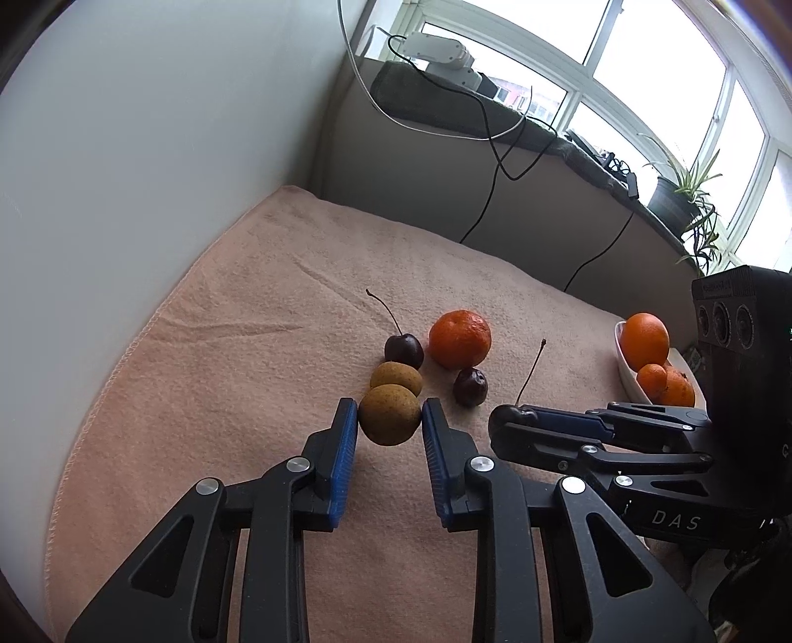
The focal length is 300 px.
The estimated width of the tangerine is forty millimetres.
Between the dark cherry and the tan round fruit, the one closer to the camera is the tan round fruit.
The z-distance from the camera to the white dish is two hundred forty-nine millimetres.
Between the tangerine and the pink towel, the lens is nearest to the pink towel.
